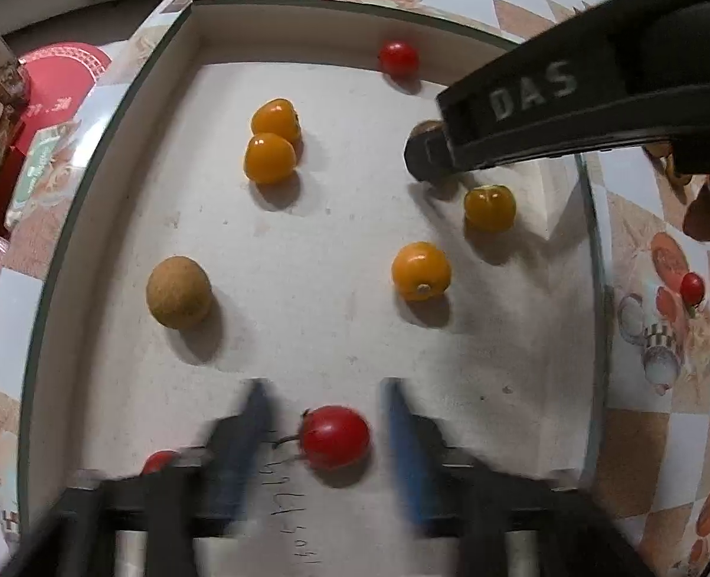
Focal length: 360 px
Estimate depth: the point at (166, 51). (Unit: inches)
I'd estimate 5.5 in.
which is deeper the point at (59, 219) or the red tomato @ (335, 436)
The point at (59, 219).
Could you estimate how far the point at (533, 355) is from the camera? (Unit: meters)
0.145 m.
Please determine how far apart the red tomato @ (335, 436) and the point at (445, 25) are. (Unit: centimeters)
Somewhere around 20.4 cm.
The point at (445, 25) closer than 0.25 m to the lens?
yes
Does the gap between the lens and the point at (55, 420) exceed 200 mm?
no
